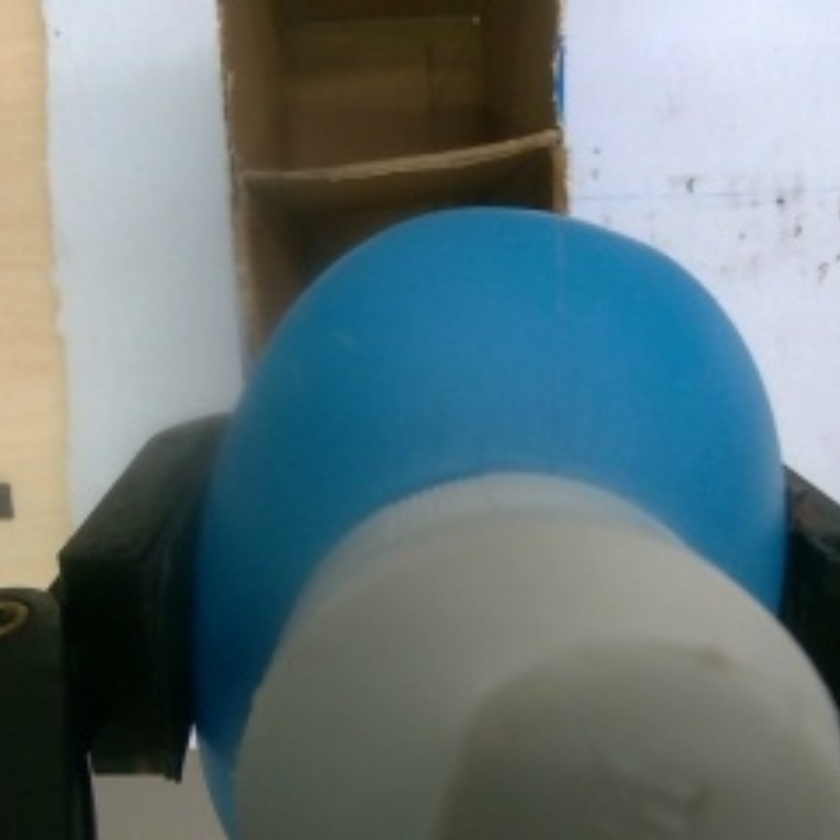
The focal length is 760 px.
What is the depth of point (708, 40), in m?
0.371
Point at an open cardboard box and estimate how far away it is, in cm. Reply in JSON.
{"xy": [397, 120], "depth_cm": 37.9}
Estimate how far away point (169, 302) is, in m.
0.406
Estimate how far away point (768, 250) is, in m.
0.386
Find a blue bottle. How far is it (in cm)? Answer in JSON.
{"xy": [502, 390], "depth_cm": 7.2}
